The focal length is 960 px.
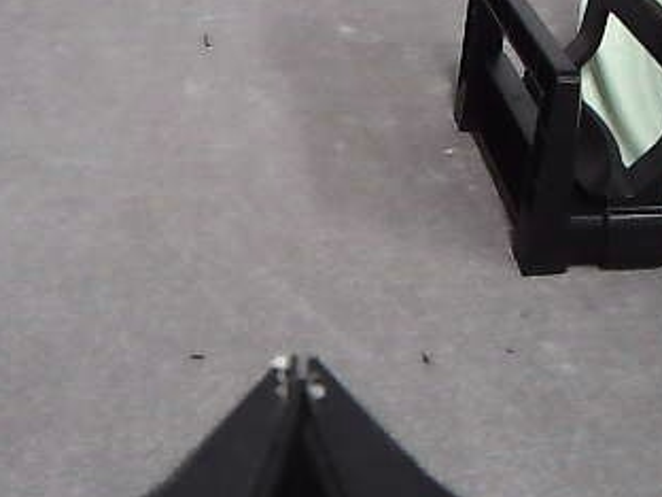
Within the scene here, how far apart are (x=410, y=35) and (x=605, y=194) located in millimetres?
193

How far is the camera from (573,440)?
28.1cm

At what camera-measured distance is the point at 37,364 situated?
0.297m

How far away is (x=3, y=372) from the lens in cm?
29.3

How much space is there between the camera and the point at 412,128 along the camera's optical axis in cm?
42.3

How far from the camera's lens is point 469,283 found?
337mm

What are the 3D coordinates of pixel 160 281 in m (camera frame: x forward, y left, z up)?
(0.331, 0.059, -0.011)

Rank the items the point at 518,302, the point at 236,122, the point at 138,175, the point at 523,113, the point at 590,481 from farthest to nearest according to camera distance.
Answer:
the point at 236,122 → the point at 138,175 → the point at 523,113 → the point at 518,302 → the point at 590,481

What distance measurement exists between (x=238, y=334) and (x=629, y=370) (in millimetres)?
122

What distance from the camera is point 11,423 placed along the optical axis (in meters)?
0.277

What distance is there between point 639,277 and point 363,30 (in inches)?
8.82

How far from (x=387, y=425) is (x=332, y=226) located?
100 mm

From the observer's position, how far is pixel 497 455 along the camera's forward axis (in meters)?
0.276

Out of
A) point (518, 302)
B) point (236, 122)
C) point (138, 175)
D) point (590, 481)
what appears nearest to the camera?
point (590, 481)

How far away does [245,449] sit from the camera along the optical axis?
0.103 meters

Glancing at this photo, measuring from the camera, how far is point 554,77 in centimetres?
30.9

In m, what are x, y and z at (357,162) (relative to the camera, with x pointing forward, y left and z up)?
(0.398, -0.011, 0.036)

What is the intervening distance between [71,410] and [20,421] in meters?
0.014

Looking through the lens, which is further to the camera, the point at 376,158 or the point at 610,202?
the point at 376,158

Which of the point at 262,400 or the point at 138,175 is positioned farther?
the point at 138,175

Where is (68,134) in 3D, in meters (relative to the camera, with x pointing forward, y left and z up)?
(0.408, 0.113, 0.049)

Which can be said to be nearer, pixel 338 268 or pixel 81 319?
pixel 81 319

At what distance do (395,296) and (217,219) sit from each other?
0.253 feet
